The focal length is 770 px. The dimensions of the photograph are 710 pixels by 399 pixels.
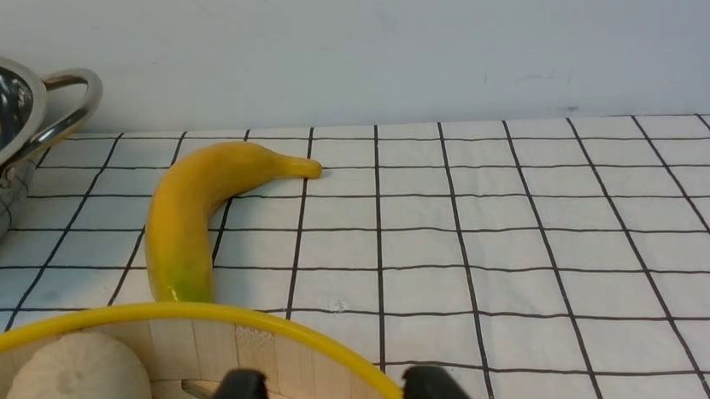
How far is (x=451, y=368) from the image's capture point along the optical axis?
0.359 meters

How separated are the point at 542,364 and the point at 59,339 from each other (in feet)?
0.699

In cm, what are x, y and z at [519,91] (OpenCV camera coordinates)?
(12.1, -7.9, 58.1)

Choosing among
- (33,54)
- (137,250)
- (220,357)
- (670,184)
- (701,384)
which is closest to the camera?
(220,357)

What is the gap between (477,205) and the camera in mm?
484

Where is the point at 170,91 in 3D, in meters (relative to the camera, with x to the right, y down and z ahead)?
(-0.138, -0.081, 0.577)

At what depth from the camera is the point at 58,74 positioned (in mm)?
484

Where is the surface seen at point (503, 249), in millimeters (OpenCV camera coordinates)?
(83, 29, 442)

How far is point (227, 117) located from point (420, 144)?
5.87 inches

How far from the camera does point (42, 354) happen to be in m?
0.274

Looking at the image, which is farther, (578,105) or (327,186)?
(578,105)

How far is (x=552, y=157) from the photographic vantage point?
0.537 metres

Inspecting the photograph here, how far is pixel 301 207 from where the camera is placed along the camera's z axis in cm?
48.6

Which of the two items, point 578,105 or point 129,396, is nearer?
point 129,396

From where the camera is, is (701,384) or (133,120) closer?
(701,384)

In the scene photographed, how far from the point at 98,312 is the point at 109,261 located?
0.467 ft

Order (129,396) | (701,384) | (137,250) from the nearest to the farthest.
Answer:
(129,396), (701,384), (137,250)

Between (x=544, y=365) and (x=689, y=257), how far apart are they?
12.6cm

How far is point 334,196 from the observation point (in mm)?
496

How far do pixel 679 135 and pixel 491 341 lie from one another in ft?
0.890

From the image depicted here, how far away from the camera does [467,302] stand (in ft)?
1.316

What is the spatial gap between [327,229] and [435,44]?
17.7 cm

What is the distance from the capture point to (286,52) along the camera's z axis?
560 millimetres
